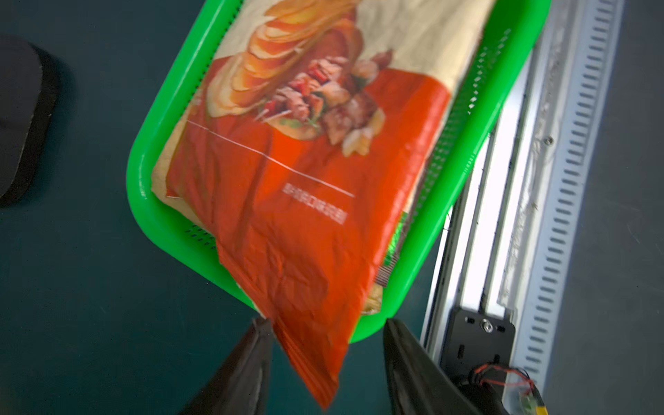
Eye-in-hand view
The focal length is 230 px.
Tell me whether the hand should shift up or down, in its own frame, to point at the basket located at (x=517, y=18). Up
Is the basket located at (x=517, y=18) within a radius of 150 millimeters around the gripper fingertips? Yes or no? No
